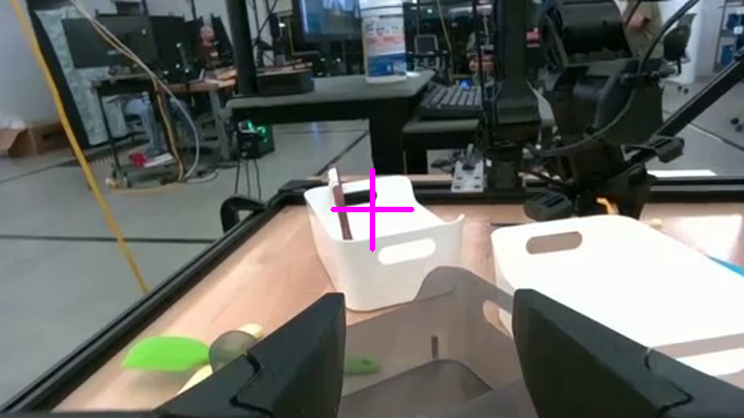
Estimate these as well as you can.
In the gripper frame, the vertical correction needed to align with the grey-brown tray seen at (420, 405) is 18.9 centimetres down.
